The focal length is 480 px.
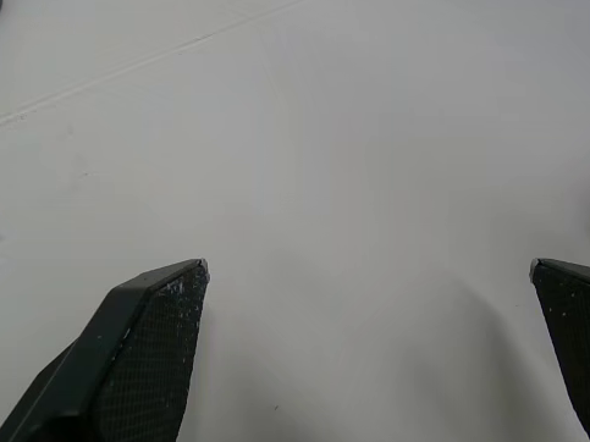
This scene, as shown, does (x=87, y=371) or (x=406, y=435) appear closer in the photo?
(x=87, y=371)

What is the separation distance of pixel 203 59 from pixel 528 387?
0.162m

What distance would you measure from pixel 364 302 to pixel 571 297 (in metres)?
0.049

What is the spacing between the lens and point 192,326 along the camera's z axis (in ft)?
0.300

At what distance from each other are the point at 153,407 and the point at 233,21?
17.7cm

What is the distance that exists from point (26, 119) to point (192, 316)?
125 millimetres

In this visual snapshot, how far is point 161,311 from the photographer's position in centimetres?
7.8

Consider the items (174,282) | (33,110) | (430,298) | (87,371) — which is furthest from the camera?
(33,110)

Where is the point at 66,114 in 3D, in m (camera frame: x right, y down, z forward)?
(-0.080, -0.038, 0.177)

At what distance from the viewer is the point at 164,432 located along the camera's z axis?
0.246 ft

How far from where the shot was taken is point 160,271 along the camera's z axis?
9.0 cm

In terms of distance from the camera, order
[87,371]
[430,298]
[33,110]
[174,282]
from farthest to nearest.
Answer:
[33,110], [430,298], [174,282], [87,371]

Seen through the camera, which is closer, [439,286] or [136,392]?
[136,392]

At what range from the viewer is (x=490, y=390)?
0.103 meters

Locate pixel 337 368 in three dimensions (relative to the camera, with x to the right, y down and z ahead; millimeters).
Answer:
(10, 34, 109)

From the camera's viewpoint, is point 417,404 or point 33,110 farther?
point 33,110

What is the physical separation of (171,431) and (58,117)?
13.6cm

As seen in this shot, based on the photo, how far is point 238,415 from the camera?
102 millimetres

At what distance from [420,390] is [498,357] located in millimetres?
20

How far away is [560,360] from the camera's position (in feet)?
0.280

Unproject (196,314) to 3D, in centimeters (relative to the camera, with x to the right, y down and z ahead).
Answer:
(-1.9, 1.8, 9.4)

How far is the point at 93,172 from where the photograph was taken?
0.515 ft

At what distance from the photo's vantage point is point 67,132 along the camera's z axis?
17.1 cm
